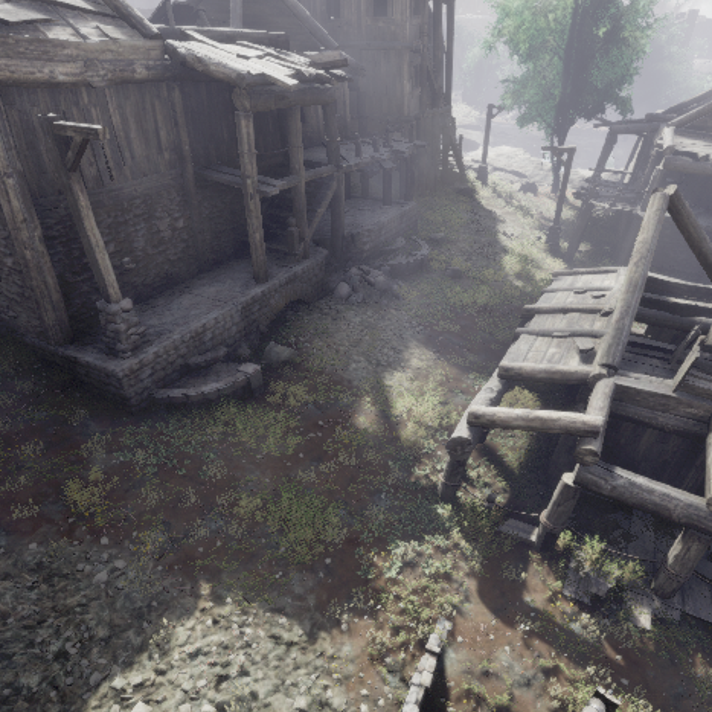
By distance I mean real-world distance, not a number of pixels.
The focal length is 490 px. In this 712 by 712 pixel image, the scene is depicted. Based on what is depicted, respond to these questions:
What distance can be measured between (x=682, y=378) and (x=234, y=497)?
9.46 m

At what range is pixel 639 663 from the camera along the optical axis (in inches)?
300

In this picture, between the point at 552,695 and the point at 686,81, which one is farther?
the point at 686,81

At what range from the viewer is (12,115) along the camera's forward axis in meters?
10.8

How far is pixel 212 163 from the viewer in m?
15.7

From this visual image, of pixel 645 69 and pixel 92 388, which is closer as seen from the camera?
pixel 92 388

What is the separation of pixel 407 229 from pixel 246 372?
12.8 m

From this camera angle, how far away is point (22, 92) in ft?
35.6

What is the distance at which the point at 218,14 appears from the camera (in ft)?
72.8

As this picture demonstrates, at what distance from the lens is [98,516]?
30.6ft

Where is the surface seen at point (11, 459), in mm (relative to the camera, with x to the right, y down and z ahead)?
(-6950, 2156, 10108)

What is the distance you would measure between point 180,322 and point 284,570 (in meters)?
7.32

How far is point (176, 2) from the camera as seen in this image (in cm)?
1928

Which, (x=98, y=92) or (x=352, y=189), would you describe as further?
(x=352, y=189)

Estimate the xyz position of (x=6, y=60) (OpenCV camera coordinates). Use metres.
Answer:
(-6.70, -5.61, 10.49)

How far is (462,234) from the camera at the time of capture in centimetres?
2524

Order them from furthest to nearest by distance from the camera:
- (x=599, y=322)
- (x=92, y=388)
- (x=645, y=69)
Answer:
(x=645, y=69)
(x=599, y=322)
(x=92, y=388)

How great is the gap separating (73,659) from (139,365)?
6.14 m

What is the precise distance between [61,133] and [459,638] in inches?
448

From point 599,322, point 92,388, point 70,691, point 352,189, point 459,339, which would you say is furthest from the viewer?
point 352,189

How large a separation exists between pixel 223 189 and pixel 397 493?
11.2 m

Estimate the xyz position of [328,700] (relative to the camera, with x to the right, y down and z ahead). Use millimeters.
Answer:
(-423, 5312, 7010)

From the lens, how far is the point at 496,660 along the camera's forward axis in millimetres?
7606
